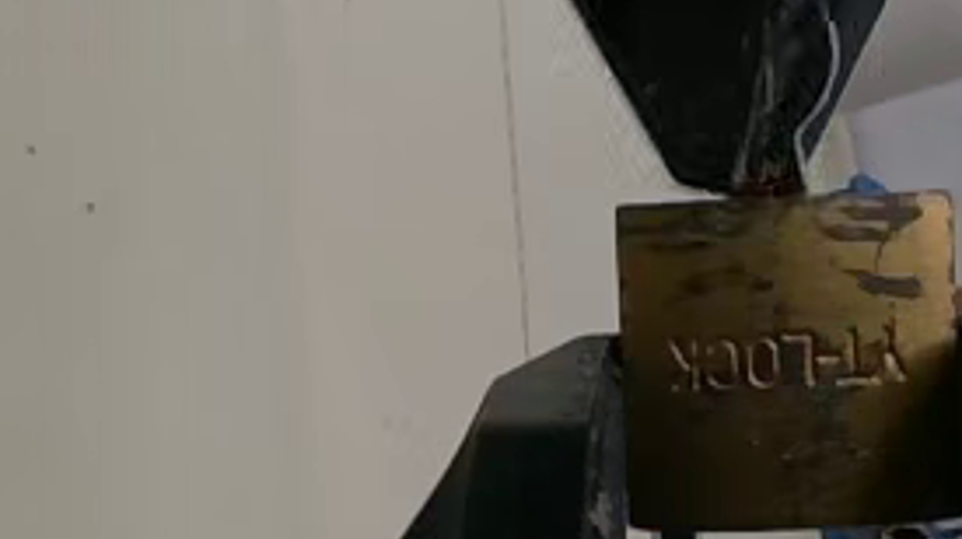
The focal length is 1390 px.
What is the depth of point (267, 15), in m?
0.279
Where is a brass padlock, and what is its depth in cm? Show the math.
Position in the image: (788, 323)
Edges: (625, 368), (953, 356)
Span in the image = √((953 - 625)² + (368 - 356)²) = 328 px
Actual span ≈ 2.4 cm
Depth = focal length × actual span / span in the image = 1390 × 2.4 / 328 = 10.2 cm
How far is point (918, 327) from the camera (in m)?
0.099
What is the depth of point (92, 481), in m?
0.206
